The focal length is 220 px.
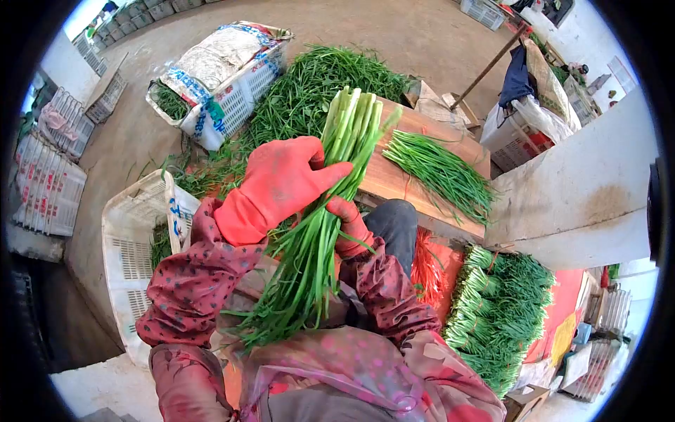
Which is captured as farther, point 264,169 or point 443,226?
point 443,226

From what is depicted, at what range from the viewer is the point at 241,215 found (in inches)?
7.90

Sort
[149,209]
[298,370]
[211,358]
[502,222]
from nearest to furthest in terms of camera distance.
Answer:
[298,370] < [211,358] < [149,209] < [502,222]

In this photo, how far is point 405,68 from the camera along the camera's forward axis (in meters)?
1.12

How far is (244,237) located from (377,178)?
0.51 metres

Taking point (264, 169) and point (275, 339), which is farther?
point (275, 339)

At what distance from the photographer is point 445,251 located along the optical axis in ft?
2.99

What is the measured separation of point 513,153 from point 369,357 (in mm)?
1207

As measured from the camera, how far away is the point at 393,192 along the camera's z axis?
0.64m

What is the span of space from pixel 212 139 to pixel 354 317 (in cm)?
92.3

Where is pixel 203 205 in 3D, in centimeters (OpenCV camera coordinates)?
(-13.8, -0.7, 19.6)

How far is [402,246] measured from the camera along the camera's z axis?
1.484ft

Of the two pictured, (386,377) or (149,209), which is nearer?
(386,377)

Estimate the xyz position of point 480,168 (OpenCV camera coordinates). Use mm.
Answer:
(571, -175, 700)

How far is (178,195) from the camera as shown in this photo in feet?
1.91

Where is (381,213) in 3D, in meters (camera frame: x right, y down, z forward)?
(0.105, 0.002, 0.485)

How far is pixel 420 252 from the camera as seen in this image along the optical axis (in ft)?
2.78

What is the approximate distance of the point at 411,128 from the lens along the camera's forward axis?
0.70 meters

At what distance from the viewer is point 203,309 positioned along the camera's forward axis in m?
0.20

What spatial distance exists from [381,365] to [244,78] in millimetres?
1007

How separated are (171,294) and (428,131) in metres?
0.83

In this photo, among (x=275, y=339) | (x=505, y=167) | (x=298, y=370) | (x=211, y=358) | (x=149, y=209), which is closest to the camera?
(x=298, y=370)

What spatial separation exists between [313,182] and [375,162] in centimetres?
46.2
